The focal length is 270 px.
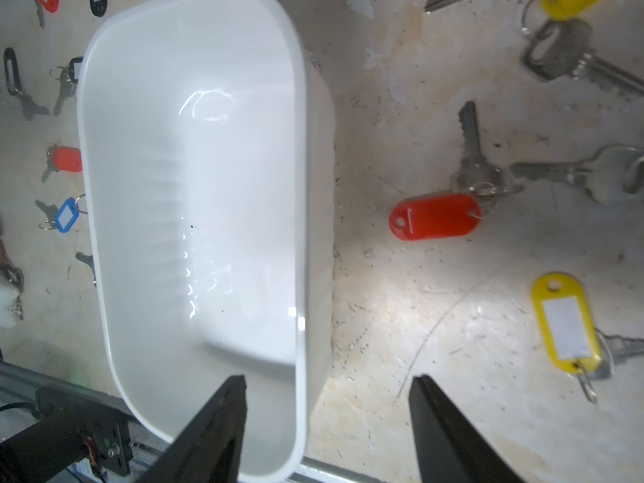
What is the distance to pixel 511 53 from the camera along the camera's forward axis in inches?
5.26

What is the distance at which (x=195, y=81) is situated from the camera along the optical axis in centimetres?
19.2

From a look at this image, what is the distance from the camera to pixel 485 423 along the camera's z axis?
16.7cm

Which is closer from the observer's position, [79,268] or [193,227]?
[193,227]

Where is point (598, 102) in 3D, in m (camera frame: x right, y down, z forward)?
(0.125, -0.059, 0.125)

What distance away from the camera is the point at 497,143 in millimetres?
142

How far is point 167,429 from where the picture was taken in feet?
0.621

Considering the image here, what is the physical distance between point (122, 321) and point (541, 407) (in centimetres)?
26.9

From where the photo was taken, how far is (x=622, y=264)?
13.1 centimetres

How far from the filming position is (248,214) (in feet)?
0.669

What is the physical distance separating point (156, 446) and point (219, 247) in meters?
0.240

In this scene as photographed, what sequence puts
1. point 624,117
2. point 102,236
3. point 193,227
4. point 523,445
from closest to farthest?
point 624,117 → point 523,445 → point 102,236 → point 193,227

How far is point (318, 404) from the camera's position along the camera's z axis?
0.210 m

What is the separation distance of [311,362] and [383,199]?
96mm

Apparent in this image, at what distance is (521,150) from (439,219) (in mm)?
49

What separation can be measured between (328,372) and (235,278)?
9.7 centimetres

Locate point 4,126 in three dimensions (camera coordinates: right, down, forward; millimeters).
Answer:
(-387, -131, 322)

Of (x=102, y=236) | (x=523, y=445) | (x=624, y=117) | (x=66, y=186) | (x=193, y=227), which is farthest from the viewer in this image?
(x=66, y=186)

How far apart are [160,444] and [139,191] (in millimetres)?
259

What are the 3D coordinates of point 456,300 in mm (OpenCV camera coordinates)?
(78, 32, 161)

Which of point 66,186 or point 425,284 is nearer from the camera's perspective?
point 425,284

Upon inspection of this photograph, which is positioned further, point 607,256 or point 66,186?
point 66,186

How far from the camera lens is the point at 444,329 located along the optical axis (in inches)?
6.56
